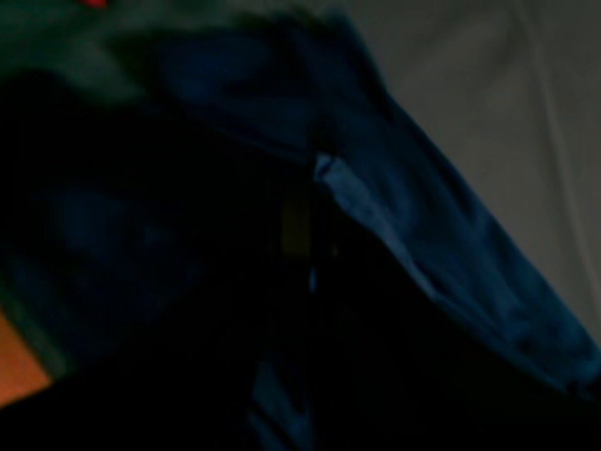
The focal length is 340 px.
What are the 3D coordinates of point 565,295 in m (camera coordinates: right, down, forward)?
(0.181, 0.048, 0.229)

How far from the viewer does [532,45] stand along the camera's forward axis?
0.276 m

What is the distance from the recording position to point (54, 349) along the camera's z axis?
0.186 metres

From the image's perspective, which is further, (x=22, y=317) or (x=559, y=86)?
(x=559, y=86)

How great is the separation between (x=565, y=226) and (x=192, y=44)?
29.1 cm

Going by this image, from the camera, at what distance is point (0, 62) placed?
21.8cm

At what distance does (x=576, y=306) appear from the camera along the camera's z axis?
0.748ft

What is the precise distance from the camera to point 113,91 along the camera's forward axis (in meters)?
0.221

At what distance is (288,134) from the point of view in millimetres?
222

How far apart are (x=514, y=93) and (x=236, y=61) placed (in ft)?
0.696

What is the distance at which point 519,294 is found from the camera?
0.223 meters

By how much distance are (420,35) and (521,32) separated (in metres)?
0.092

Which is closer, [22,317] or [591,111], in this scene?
[22,317]

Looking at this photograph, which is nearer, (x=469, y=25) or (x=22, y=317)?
(x=22, y=317)

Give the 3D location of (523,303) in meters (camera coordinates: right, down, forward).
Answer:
(0.147, 0.051, 0.222)

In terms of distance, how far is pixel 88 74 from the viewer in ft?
0.730

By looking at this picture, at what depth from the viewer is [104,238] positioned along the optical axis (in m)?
0.200

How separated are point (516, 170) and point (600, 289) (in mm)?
100

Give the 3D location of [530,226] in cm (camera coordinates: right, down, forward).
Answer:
(16.2, 0.1, 23.7)

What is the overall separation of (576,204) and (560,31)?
0.507 ft

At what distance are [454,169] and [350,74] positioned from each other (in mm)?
100
